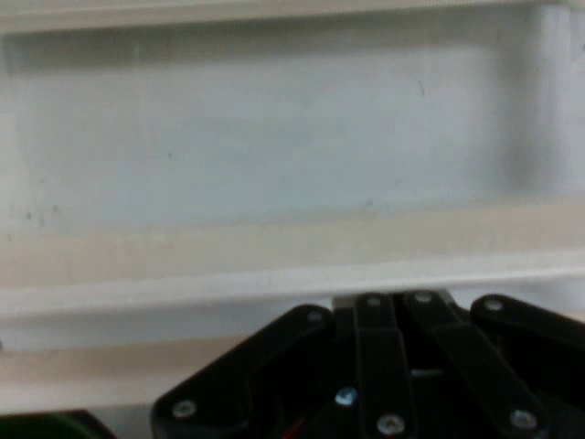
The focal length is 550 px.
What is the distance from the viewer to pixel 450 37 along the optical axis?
394 mm

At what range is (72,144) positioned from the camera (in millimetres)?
373

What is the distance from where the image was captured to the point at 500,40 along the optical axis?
393 millimetres

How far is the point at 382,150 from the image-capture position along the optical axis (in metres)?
0.37

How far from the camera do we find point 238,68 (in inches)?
15.40

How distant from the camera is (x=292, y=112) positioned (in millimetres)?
376

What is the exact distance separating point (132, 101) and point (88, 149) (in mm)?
45

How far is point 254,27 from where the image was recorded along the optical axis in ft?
1.30

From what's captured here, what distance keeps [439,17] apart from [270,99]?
5.34 inches

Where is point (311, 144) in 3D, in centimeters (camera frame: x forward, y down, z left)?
(36.9, -4.9, -1.2)

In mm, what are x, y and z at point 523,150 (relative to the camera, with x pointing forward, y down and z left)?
(370, -45, -153)

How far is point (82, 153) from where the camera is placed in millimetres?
371

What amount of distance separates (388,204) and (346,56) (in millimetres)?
113

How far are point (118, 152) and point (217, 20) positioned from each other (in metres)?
0.12

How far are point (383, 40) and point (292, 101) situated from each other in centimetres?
8.1

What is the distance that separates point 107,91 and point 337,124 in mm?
161

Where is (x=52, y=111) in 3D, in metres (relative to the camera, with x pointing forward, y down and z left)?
(0.382, -0.074, 0.164)

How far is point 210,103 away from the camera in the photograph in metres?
0.38
